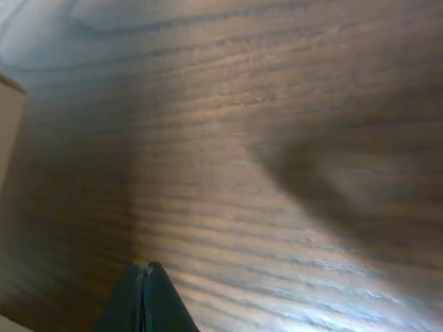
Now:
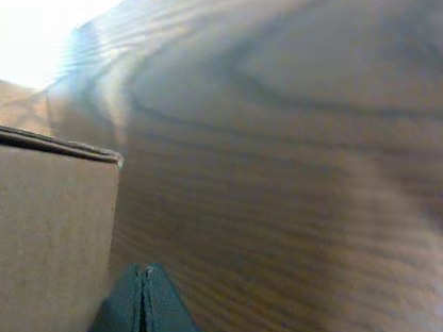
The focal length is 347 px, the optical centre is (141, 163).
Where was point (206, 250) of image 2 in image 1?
[59, 170]
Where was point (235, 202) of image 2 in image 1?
[76, 124]
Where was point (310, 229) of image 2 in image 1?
[121, 127]
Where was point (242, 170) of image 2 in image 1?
[78, 97]
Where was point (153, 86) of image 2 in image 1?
[14, 44]
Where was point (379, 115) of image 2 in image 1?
[153, 30]
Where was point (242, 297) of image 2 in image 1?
[85, 197]
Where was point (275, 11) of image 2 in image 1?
out of view
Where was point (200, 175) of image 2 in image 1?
[52, 110]
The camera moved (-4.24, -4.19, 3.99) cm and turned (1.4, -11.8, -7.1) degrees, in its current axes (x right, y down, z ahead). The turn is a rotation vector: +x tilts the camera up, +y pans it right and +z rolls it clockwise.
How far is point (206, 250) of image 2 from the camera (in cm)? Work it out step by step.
In image 1: (59, 170)
Lens distortion: small
With the camera's turn undone = (59, 170) rotated by (-1.4, 11.8, 7.1) degrees = (131, 173)
Disparity in y = 173 - 250 = -77 px
Pixels from centre = 173 - 163 = 10 px
Depth = (focal length * move down - pixels from centre * move ahead) / disparity = (347 * (-4.19) - 10 * 3.99) / (-77) = (-1453.93 - 39.9) / (-77) = -1493.83 / (-77) = 19.4 cm
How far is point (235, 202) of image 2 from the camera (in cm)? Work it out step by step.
In image 1: (76, 124)
Lens distortion: small
With the camera's turn undone = (76, 124) rotated by (-1.4, 11.8, 7.1) degrees = (153, 130)
Disparity in x = 153 - 235 = -82 px
Pixels from centre = 153 - 141 = 12 px
Depth = (focal length * move right - pixels from centre * move ahead) / disparity = (347 * (-4.24) - 12 * 3.99) / (-82) = (-1471.28 - 47.88) / (-82) = -1519.16 / (-82) = 18.5 cm
